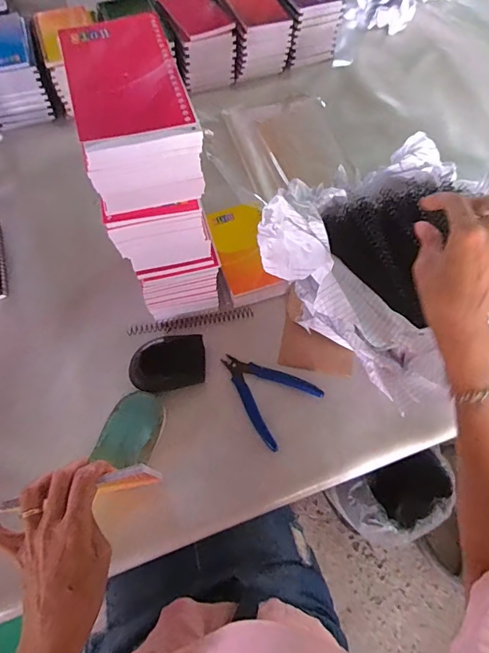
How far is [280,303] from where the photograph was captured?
0.545 m

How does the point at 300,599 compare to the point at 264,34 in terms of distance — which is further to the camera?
the point at 264,34

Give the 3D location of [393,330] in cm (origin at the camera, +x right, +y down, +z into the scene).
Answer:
(15.9, 0.4, 44.7)

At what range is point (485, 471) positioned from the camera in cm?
34.5

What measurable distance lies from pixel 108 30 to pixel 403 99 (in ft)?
1.822

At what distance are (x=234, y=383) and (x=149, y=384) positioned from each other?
0.099 m

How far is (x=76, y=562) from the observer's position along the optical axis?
0.328 meters

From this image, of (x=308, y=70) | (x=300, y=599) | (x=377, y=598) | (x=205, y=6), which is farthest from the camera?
(x=377, y=598)

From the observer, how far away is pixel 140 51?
1.045ft

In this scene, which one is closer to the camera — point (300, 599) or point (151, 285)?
point (151, 285)

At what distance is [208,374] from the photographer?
49.6cm

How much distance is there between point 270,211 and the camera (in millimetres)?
464

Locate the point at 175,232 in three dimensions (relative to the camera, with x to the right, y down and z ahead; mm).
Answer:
(-63, -86, 383)

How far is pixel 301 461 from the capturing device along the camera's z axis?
457mm

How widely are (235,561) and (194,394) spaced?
23.9cm

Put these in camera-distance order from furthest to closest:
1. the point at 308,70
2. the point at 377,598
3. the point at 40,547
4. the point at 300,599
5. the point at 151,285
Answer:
the point at 377,598, the point at 308,70, the point at 300,599, the point at 151,285, the point at 40,547

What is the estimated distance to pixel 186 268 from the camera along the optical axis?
1.435ft

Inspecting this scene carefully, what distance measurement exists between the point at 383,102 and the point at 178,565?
0.777 metres

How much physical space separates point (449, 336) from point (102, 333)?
0.388m

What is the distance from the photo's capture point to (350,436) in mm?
467

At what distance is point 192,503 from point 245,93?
659mm

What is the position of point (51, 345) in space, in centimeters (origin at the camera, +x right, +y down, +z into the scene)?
(-23.7, 2.3, 51.3)

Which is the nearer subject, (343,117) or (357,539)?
(343,117)
